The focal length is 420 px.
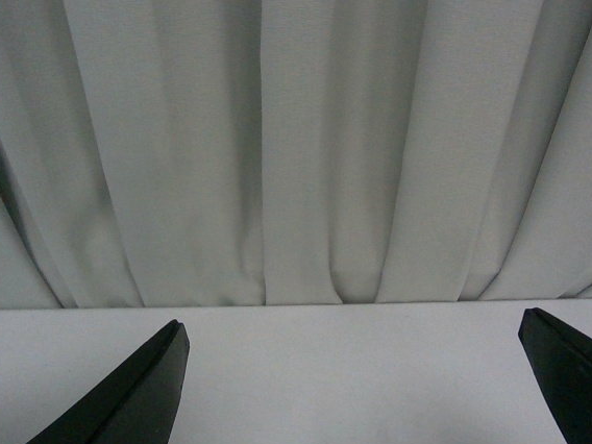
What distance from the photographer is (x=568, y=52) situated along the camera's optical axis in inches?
12.86

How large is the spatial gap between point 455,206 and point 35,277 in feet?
1.47

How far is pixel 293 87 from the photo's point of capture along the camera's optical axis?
12.56 inches

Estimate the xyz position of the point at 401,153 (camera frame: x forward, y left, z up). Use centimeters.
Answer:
(37.4, -9.6, 6.1)

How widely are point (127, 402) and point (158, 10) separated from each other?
0.30 metres

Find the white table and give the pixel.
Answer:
[314,392]

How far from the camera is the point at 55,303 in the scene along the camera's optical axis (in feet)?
1.59

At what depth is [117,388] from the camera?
75 mm

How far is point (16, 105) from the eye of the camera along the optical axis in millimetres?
344

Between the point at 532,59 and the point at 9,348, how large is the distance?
0.56m

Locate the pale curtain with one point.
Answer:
(303, 131)

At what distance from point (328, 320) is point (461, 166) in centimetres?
21.8

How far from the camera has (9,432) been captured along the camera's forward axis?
14.02 inches

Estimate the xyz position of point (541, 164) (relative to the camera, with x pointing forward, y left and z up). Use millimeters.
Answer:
(376, -226, 53)

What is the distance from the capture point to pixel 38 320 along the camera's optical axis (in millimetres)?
468

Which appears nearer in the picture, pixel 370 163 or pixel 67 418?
pixel 67 418

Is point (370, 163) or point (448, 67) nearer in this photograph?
point (448, 67)

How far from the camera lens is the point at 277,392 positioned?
1.255 feet

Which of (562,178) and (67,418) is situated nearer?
(67,418)
